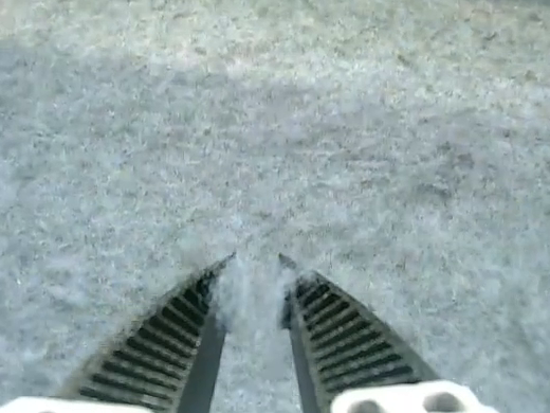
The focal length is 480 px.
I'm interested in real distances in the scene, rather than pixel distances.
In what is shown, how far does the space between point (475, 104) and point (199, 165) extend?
0.140 metres

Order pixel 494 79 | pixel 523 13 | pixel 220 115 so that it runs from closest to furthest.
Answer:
1. pixel 220 115
2. pixel 494 79
3. pixel 523 13

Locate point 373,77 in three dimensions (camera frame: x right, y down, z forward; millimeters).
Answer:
(50, -65, 241)

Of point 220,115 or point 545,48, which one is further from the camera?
point 545,48

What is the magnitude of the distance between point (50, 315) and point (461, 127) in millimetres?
198

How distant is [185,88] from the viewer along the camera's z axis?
0.228 metres

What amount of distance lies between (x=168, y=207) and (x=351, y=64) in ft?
0.392

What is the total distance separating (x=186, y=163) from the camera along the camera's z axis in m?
0.211

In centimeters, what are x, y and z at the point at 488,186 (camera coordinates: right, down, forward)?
(9.6, -0.9, 21.8)

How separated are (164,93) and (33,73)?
0.063 metres

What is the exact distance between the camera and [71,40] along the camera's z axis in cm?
23.6

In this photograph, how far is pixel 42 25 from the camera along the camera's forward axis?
0.238m

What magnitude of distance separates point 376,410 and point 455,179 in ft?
0.530

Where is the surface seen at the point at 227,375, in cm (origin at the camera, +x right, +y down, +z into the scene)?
(-1.7, 6.1, 17.4)

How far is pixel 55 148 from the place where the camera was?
20.9 centimetres

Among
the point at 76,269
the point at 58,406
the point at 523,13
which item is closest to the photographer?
the point at 58,406

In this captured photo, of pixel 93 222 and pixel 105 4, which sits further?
pixel 105 4

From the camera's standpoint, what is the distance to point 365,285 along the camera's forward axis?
193 millimetres

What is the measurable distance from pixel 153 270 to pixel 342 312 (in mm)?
104

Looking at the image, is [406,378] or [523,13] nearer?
[406,378]

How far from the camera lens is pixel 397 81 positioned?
0.241 metres

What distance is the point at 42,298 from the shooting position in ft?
0.592

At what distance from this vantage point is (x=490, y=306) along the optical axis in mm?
194
